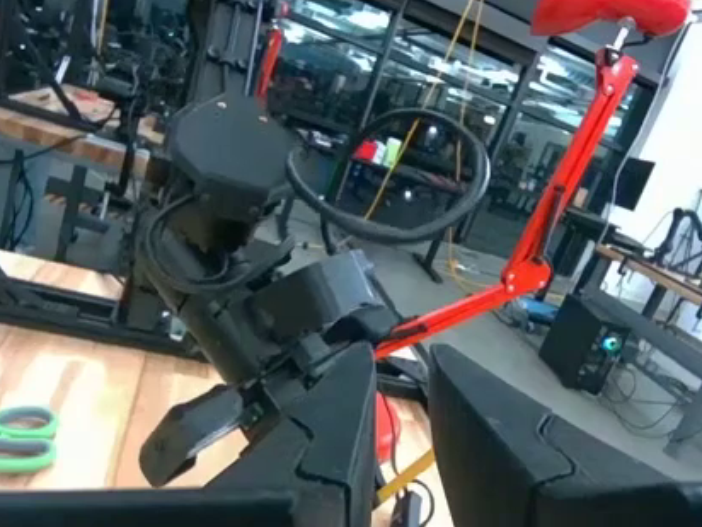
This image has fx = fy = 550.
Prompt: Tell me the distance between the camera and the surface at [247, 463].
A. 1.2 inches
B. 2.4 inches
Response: B

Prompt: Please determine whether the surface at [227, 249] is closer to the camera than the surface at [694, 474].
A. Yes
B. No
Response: A

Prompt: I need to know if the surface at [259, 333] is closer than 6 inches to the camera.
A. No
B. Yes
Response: A

